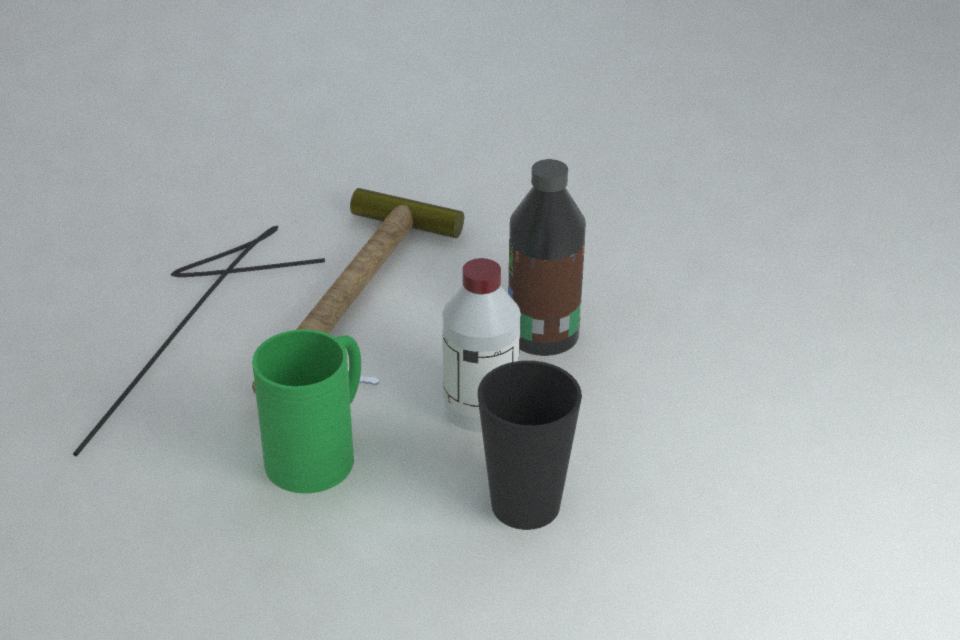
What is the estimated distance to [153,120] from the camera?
158.3 centimetres

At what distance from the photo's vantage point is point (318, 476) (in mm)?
1120

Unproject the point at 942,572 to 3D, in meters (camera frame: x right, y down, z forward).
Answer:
(0.339, 0.185, 1.068)

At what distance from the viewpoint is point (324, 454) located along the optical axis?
3.640 feet

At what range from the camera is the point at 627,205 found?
57.26 inches

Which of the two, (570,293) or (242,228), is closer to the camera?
(570,293)

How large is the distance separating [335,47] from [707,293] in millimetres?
616

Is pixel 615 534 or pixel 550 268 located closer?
pixel 615 534

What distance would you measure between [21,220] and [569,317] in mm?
564

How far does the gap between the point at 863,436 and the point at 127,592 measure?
59.1 centimetres

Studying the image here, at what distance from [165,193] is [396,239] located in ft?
0.85

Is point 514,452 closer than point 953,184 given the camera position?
Yes

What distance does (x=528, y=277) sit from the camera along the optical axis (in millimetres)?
1218

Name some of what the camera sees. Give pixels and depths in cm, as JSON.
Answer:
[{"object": "mug", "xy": [308, 413], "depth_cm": 108.0}]

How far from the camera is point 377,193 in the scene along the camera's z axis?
1.42 meters

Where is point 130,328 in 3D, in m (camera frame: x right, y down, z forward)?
(-0.310, 0.008, 1.292)

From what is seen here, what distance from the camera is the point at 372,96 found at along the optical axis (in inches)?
64.09

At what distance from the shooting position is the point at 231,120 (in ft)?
5.20
